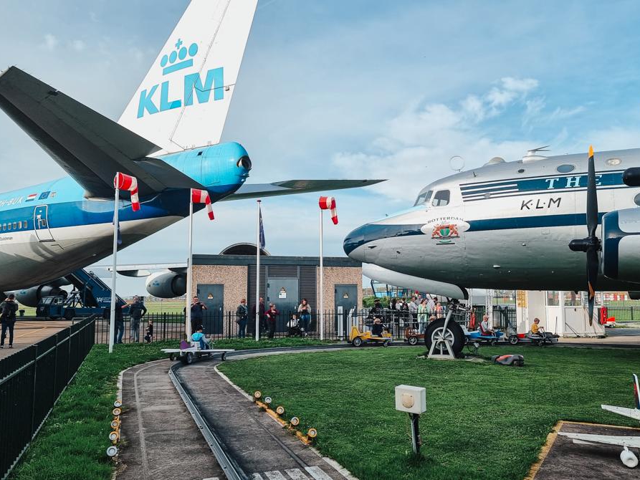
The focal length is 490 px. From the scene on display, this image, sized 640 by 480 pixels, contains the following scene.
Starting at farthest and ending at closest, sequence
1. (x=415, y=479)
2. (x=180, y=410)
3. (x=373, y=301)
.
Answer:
(x=373, y=301)
(x=180, y=410)
(x=415, y=479)

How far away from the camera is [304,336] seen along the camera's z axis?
89.7 ft

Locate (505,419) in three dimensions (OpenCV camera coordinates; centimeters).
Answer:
(313, 302, 822)

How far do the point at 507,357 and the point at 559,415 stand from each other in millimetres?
6467

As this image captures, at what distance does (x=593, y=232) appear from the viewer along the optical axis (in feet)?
35.7

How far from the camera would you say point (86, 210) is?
23.8 metres

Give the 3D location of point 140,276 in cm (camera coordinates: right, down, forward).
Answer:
(-1359, 281, 3769)

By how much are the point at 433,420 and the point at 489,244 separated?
7681mm

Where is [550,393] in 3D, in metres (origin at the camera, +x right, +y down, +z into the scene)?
(4.86, 3.25, 10.29)

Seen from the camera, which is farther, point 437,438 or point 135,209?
point 135,209

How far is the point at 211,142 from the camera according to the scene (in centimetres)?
2042

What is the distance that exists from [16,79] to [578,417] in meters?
14.5

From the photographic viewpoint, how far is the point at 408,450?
21.5ft

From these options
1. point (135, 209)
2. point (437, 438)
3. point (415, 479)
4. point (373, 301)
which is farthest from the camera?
point (373, 301)

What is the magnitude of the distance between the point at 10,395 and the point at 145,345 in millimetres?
16304

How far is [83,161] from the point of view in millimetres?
17933

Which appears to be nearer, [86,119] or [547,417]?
[547,417]

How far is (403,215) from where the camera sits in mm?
16035

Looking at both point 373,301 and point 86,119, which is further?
point 373,301

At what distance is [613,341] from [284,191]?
59.1 feet

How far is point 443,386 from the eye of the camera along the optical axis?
438 inches

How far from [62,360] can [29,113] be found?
7578 millimetres

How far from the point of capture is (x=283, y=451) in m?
6.80
